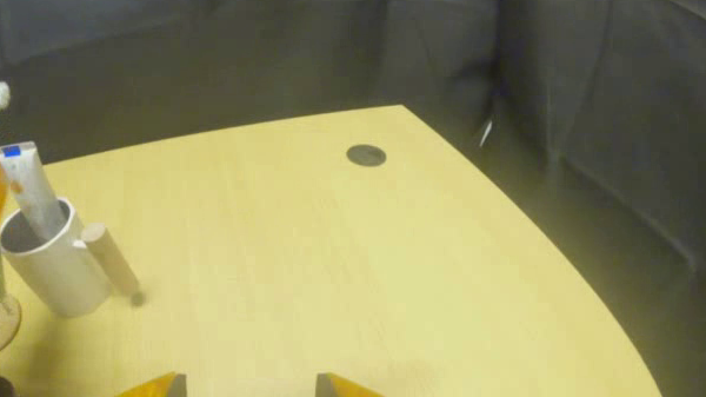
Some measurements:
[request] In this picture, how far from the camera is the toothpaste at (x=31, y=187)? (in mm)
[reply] Close to 196 millimeters.
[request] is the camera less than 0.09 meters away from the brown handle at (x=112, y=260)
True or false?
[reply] False
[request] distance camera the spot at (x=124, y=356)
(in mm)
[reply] Around 239 millimeters.
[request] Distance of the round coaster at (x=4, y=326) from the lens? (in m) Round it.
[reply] Close to 0.22 meters.
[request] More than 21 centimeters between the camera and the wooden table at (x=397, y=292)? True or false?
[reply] True
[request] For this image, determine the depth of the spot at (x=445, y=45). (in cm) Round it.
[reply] The spot at (x=445, y=45) sits about 59 centimeters away.
